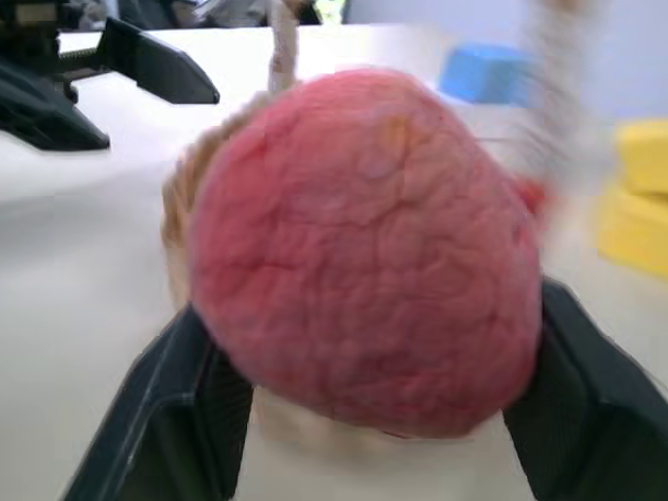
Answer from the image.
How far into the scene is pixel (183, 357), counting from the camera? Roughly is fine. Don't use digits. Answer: Six centimetres.
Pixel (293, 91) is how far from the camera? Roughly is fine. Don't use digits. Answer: Six centimetres.
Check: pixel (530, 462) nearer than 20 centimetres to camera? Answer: Yep.
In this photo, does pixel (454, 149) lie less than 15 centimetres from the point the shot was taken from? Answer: Yep.
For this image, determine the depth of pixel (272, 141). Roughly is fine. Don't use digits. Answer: Six centimetres.
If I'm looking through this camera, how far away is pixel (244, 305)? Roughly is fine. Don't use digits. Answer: Six centimetres.
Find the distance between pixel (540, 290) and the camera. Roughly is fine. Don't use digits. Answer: Seven centimetres.
